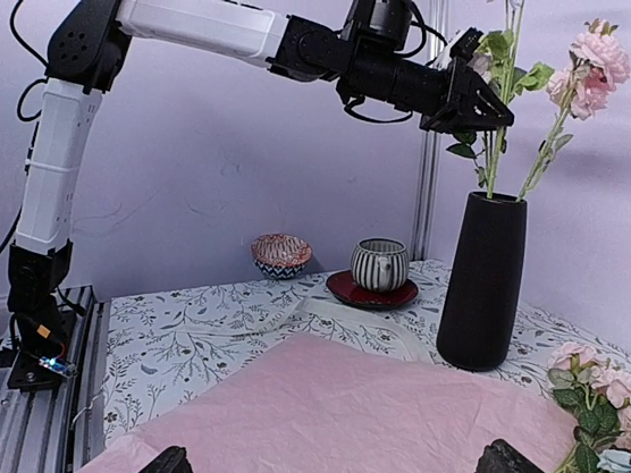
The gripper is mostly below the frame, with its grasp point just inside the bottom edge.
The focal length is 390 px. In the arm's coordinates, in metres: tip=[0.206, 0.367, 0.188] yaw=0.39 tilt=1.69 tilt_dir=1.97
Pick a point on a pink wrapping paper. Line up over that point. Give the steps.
Pink wrapping paper: pixel (333, 442)
Where the gripper would land: below the picture
Offset right in the picture ~ 0.008 m
Offset up in the picture ~ 0.193 m
Picture right, in the arm's axes = (cos(yaw), sin(yaw)) = (cos(0.39), sin(0.39)) = (0.925, 0.380)
Picture up, in the arm's axes = (-sin(yaw), cos(yaw)) = (-0.380, 0.925)
Move = offset right * picture right + offset up * picture up = 0.008 * (0.925, 0.380) + 0.193 * (-0.380, 0.925) = (-0.066, 0.182) m
New position = tip + move = (0.206, 0.367) + (-0.066, 0.182) = (0.140, 0.549) m
Distance to move = sqrt((-0.066)**2 + 0.182**2) = 0.194 m
Lined up already (within 0.02 m)? 0.194 >= 0.02, so no
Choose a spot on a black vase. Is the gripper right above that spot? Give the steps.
Black vase: pixel (481, 301)
Where the gripper would land: below the picture
Offset right in the picture ~ 0.176 m
Offset up in the picture ~ 0.317 m
Picture right, in the arm's axes = (cos(yaw), sin(yaw)) = (cos(0.39), sin(0.39)) = (0.925, 0.380)
Picture up, in the arm's axes = (-sin(yaw), cos(yaw)) = (-0.380, 0.925)
Move = offset right * picture right + offset up * picture up = 0.176 * (0.925, 0.380) + 0.317 * (-0.380, 0.925) = (0.042, 0.360) m
New position = tip + move = (0.206, 0.367) + (0.042, 0.360) = (0.248, 0.727) m
Distance to move = sqrt(0.042**2 + 0.360**2) = 0.362 m
Lined up (within 0.02 m)? 0.362 >= 0.02, so no
